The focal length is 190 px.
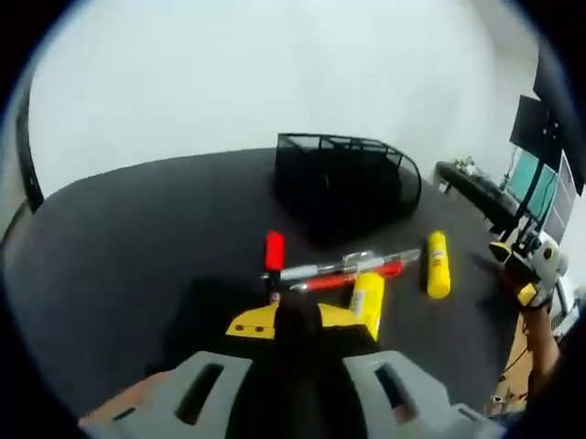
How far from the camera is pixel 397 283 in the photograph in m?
0.188

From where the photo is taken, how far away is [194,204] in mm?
253

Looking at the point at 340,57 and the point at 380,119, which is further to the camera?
the point at 380,119

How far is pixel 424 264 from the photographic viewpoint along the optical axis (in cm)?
21.5

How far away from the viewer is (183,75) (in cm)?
28.3

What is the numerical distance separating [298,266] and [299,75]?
471mm

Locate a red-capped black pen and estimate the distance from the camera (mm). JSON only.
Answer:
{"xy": [273, 260], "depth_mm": 176}

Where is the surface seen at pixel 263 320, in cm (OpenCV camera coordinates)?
(-1.6, 5.0, 8.5)

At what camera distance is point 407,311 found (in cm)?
15.8

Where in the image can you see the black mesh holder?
(348, 174)

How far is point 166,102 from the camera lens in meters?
0.303

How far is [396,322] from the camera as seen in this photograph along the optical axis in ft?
0.487

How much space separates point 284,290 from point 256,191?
181 millimetres

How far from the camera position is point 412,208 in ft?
1.110

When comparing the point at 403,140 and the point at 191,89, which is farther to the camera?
the point at 403,140

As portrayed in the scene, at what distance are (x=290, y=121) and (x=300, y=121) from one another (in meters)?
0.031

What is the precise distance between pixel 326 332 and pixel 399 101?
802 mm

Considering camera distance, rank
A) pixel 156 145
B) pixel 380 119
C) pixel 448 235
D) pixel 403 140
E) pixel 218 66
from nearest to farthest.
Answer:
pixel 448 235 → pixel 218 66 → pixel 156 145 → pixel 380 119 → pixel 403 140

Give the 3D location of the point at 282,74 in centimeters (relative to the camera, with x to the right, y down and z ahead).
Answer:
(-3.5, -36.2, 38.5)
